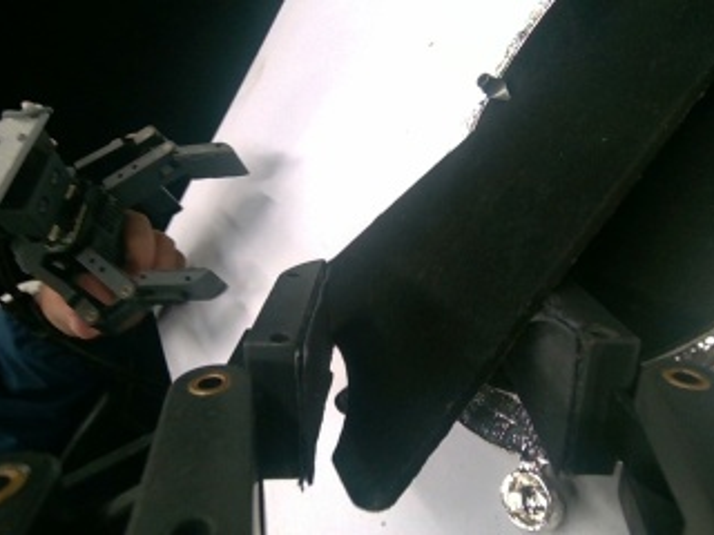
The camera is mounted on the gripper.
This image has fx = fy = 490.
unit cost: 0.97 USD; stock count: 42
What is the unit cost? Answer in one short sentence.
The unit cost is 0.97 USD.
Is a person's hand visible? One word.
Yes
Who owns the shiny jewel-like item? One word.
Unknown
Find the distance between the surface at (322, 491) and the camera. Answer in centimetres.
Maybe 16.3 centimeters.
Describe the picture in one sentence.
A dark gripper's jaws are around a long, flat black object above a white surface, with a shiny jewel-like piece below and a hand holding another gripper at the left.
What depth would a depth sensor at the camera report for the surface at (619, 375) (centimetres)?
6.8 centimeters, roughly.
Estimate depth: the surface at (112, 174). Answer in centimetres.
Estimated at 29.8 centimeters.
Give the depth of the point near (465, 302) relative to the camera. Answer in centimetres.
Looks like 8.6 centimeters.
